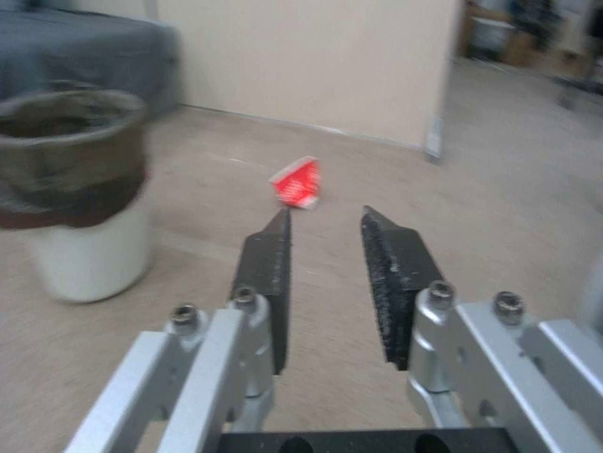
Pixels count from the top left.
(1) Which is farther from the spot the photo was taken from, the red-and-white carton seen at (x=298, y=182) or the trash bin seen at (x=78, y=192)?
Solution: red-and-white carton
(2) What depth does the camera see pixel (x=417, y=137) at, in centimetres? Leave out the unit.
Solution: 133.1
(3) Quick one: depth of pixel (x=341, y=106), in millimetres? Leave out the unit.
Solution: 1378
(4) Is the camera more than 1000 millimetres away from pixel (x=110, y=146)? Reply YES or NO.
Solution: NO
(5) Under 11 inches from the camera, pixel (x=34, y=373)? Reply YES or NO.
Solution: NO
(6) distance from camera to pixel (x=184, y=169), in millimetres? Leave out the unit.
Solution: 1037
